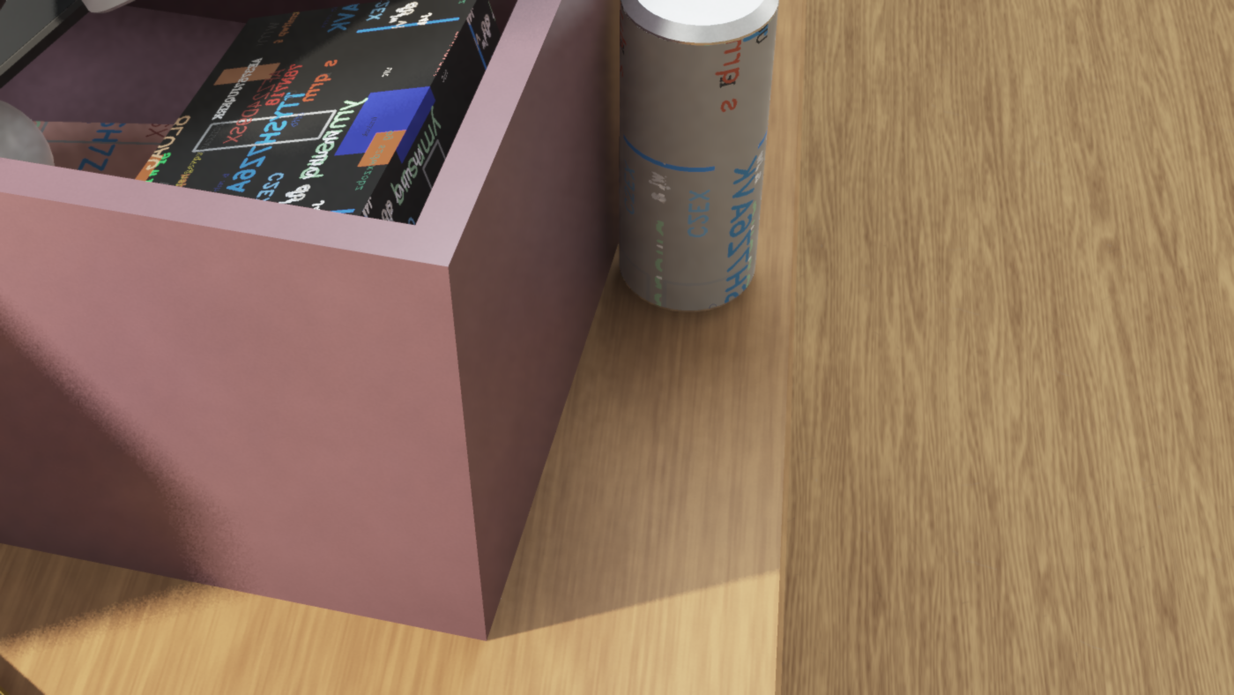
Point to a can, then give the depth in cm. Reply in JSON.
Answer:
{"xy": [693, 146], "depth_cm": 57.1}

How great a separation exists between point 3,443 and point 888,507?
1.077 metres

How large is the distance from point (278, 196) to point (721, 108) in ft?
0.492

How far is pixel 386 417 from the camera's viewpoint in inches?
18.24

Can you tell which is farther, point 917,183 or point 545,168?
point 917,183

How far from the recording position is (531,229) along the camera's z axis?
499 millimetres

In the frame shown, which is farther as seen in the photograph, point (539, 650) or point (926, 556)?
point (926, 556)

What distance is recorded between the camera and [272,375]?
0.461m

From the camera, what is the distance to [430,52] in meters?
0.563

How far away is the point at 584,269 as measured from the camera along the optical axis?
0.599 m

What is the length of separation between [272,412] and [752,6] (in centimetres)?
20.5

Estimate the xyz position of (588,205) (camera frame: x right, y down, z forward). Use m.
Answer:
(-0.010, -0.050, 0.584)

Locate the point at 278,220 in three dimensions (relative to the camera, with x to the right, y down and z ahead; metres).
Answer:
(-0.086, -0.032, 0.424)

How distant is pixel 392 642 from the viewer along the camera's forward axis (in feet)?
1.763

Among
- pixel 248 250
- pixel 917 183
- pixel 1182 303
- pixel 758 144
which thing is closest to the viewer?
pixel 248 250

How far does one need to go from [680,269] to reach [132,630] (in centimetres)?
23.0

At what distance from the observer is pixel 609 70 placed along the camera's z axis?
0.581 meters

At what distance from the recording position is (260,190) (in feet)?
1.721
